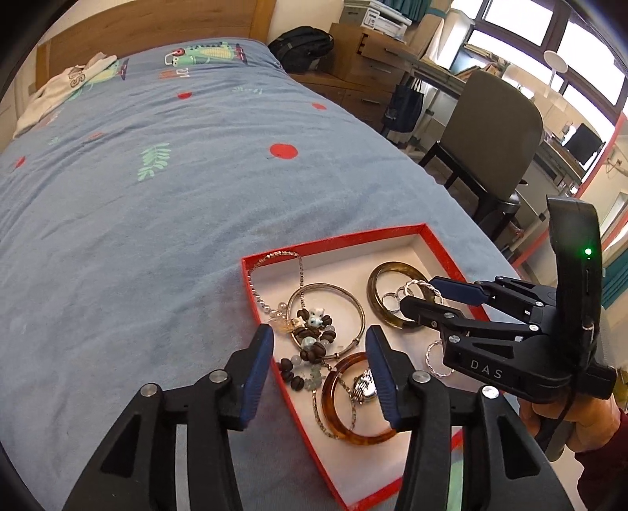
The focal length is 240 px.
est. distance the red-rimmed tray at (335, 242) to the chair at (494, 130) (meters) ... 0.920
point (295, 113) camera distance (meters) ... 0.455
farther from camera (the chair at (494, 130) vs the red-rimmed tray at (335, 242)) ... chair
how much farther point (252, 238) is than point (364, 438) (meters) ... 0.085
